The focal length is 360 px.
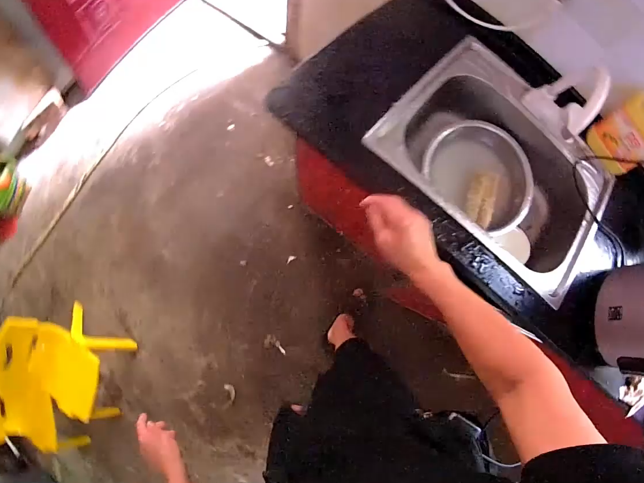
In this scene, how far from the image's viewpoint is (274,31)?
1332mm

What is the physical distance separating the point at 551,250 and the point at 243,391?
3.679ft

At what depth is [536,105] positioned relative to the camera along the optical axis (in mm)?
624

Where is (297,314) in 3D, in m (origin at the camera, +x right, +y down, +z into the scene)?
(-0.092, 0.257, 1.243)

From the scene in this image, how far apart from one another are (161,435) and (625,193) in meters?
1.137

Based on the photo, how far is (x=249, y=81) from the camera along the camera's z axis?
1372 mm

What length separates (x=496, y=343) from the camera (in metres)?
0.365

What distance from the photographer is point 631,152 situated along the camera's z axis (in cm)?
54.7

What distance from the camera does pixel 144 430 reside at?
0.506 m

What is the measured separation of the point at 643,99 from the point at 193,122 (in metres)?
1.503

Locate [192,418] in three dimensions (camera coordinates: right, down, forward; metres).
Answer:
(-0.517, 0.661, 1.164)

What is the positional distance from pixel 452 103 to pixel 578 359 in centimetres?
69.4

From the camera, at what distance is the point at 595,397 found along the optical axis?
562 millimetres

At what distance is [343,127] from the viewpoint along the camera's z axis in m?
0.653

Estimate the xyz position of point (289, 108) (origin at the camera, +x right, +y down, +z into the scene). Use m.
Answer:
(-0.069, -0.253, 0.645)

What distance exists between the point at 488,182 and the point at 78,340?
135.2 cm

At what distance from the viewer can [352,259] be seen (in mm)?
1270

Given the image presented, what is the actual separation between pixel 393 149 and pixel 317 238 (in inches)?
27.64
